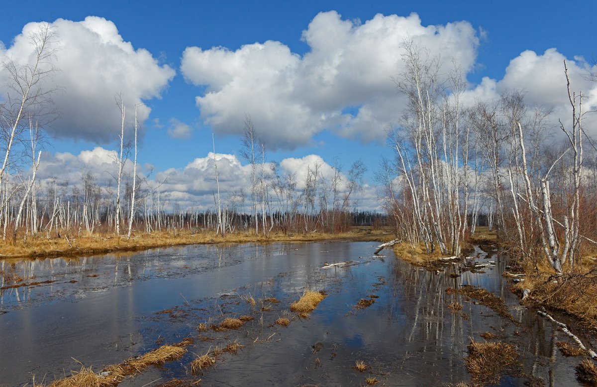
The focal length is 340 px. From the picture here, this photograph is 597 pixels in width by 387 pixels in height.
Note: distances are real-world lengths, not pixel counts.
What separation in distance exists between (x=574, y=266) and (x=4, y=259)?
93.8ft

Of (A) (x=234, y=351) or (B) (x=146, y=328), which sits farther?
(B) (x=146, y=328)

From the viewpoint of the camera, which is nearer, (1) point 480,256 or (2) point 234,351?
(2) point 234,351

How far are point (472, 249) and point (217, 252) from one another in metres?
21.4

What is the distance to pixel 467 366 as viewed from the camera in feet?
20.5

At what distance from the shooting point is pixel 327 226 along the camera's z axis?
59.2 meters

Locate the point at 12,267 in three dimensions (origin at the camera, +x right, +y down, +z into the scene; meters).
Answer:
(-14.83, 3.82, 17.61)

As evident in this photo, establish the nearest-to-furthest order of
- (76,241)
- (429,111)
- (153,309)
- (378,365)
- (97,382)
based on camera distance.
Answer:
(97,382)
(378,365)
(153,309)
(429,111)
(76,241)

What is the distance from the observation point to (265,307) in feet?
34.6

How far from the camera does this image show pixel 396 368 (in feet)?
20.5

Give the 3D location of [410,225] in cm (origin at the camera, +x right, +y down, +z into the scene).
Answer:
(1034, 298, 3130)

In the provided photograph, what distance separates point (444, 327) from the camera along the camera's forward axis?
855cm

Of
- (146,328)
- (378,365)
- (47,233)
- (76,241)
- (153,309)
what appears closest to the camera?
(378,365)

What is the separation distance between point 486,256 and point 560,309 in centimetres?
1523

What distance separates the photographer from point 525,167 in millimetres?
12758

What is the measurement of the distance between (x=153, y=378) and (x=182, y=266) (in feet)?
48.6

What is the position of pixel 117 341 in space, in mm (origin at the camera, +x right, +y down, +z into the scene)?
(-4058, 3327, 7617)

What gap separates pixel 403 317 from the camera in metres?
9.53

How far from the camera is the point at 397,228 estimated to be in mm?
38375

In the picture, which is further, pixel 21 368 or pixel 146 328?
pixel 146 328

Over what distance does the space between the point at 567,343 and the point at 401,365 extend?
12.8ft

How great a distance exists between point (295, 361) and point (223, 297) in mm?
6080

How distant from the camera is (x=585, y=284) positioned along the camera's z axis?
934 centimetres
